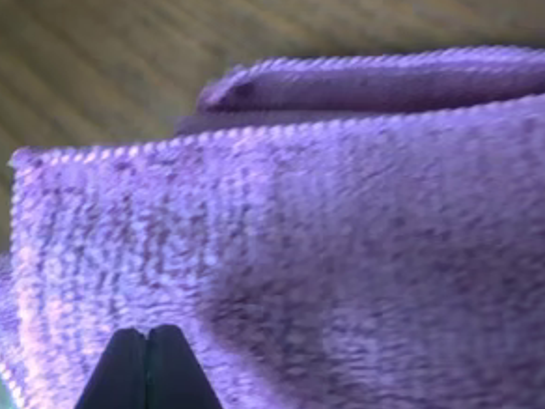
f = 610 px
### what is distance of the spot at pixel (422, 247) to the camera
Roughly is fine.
Approx. 11 centimeters.

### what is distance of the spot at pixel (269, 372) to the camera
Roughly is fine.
Approx. 11 centimeters.

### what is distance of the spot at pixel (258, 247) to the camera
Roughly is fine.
Approx. 11 centimeters.

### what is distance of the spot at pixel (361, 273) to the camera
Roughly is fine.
Approx. 11 centimeters.

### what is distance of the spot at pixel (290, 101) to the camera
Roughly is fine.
Approx. 15 centimeters.

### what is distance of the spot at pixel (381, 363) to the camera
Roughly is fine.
Approx. 11 centimeters.

